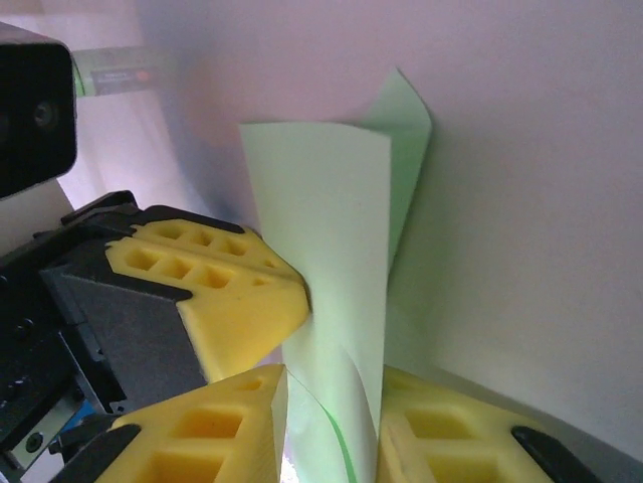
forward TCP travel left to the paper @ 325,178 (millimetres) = 26
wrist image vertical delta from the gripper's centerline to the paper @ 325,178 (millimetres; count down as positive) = -42
